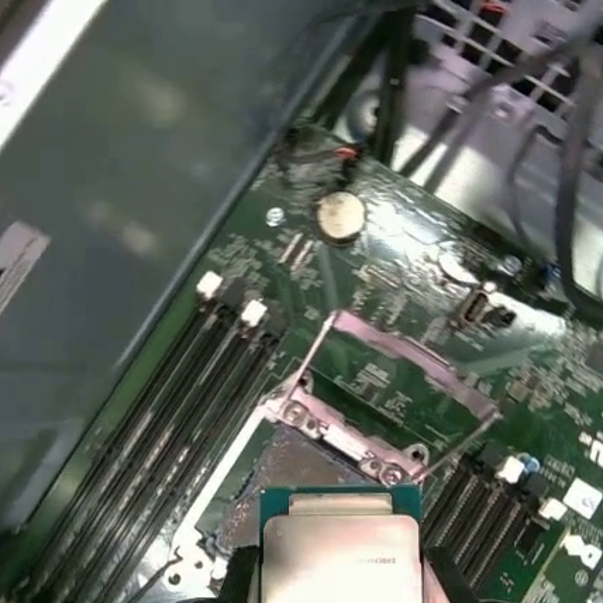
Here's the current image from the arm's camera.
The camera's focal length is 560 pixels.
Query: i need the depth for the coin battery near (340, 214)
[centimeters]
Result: 23.0 centimeters
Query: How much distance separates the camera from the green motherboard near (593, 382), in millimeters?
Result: 231 millimeters
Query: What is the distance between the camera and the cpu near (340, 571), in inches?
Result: 5.9 inches
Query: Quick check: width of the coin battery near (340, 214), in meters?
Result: 0.020 meters
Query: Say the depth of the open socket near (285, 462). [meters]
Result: 0.224 meters
